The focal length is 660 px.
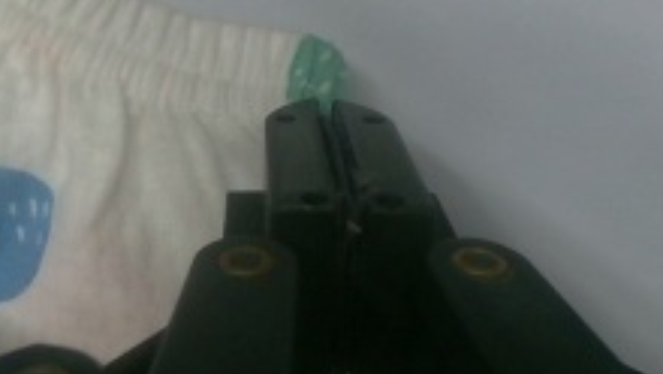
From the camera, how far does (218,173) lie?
0.116 metres

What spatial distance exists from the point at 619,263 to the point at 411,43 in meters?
0.056

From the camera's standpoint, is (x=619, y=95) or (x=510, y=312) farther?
(x=619, y=95)

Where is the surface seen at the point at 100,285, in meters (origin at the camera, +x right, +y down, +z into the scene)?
(-0.039, 0.017, 0.109)

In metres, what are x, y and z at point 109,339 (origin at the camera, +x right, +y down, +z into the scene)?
(-0.037, 0.025, 0.107)

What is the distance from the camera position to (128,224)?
0.113 meters

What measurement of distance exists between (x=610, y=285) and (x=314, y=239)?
71 millimetres

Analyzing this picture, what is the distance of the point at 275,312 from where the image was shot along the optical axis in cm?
6.6

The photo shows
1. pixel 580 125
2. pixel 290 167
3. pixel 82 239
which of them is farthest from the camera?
pixel 580 125

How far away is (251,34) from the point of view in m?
0.123

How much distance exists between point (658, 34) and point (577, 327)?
0.096 metres

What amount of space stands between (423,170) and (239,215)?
48 millimetres

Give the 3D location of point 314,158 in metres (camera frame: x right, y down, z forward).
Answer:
(-0.002, -0.004, 0.089)

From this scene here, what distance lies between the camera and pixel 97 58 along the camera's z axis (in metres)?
0.122

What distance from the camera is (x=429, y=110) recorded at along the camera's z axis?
130 millimetres

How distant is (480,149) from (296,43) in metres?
0.041

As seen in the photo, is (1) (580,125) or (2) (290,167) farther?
(1) (580,125)

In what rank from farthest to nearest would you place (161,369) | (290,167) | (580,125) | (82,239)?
(580,125) → (82,239) → (290,167) → (161,369)

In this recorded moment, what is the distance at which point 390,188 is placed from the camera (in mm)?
82

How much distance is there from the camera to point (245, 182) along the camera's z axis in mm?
115

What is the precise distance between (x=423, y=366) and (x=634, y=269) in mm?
66

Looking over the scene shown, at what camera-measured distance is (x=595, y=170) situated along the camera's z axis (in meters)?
0.131

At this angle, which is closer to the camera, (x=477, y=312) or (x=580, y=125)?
(x=477, y=312)
